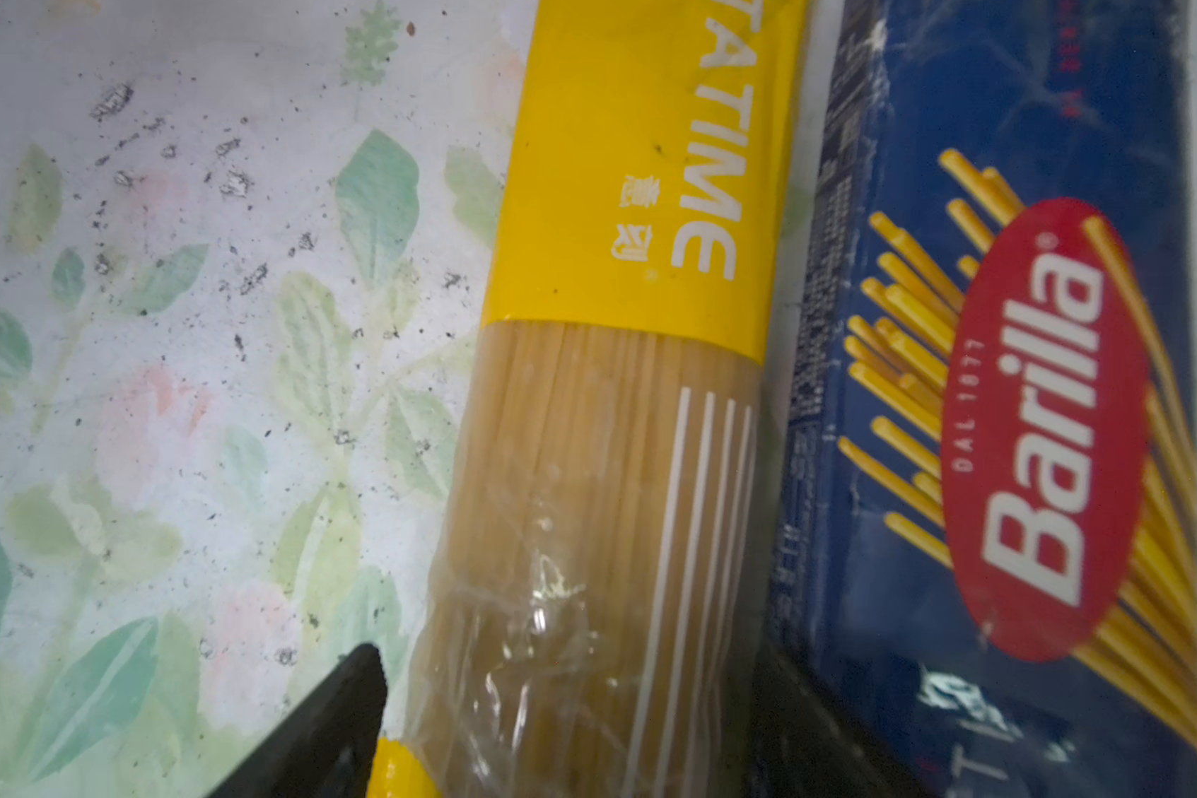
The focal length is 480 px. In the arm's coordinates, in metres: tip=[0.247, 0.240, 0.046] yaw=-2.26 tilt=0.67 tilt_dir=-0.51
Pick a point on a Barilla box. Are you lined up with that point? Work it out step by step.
Barilla box: at (985, 608)
Going straight down, the gripper lands at: (563, 670)
Gap right in the image ≈ 0.080 m
Gap up in the image ≈ 0.011 m
Image right, in the arm's axes = (cos(yaw), sin(yaw)) = (cos(-2.26), sin(-2.26)) = (-0.636, -0.772)
Image up, in the arm's axes = (-sin(yaw), cos(yaw)) = (0.772, -0.636)
Move = gap right × image right + gap up × image up = 0.080 × (-0.636, -0.772) + 0.011 × (0.772, -0.636) = (-0.042, -0.069) m
New position = tip + move = (0.247, 0.240) + (-0.042, -0.069) = (0.205, 0.171) m
Distance to move = √((-0.042)² + (-0.069)²) = 0.081 m
Lined up (within 0.02 m)? 0.081 ≥ 0.02, so no
